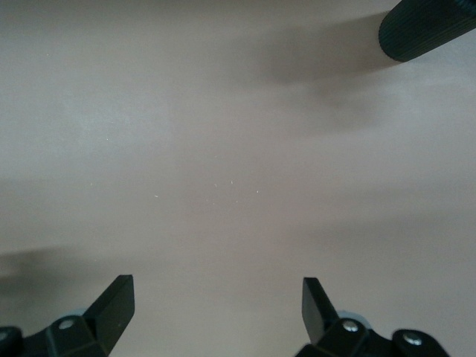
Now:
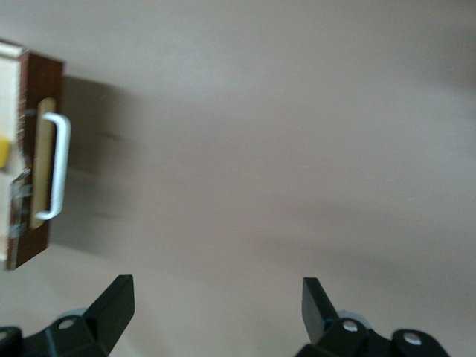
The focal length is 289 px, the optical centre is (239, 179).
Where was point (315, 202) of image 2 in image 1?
[179, 225]
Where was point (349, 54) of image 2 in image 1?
[152, 90]
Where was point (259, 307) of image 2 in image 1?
[172, 339]
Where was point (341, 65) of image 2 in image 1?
[150, 101]
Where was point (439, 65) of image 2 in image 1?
[229, 75]
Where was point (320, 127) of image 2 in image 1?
[155, 159]
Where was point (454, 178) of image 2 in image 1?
[286, 163]
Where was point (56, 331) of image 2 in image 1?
on the gripper
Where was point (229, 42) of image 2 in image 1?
[50, 114]
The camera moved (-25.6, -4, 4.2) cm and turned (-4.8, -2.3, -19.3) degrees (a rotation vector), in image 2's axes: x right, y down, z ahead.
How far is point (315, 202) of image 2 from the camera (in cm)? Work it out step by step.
Same point in image 1: (179, 225)
Lens distortion: small
Without the rotation = (179, 225) rotated by (4.8, 2.3, 19.3) degrees = (184, 181)
Shift in x = 184 - 315 = -131 px
Pixels from centre = 184 - 239 = -55 px
Depth = (focal length × move right - pixels from centre × move ahead) / shift = (289 × (-25.6) - (-55) × 4.2) / (-131) = (-7398.4 - (-231)) / (-131) = -7167.4 / (-131) = 54.7 cm
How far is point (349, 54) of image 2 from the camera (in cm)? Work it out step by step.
Same point in image 1: (152, 90)
Lens distortion: small
Without the rotation = (152, 90) rotated by (4.8, 2.3, 19.3) degrees = (201, 41)
Shift in x = 201 - 349 = -148 px
Pixels from centre = 201 - 239 = -38 px
Depth = (focal length × move right - pixels from centre × move ahead) / shift = (289 × (-25.6) - (-38) × 4.2) / (-148) = (-7398.4 - (-159.6)) / (-148) = -7238.8 / (-148) = 48.9 cm
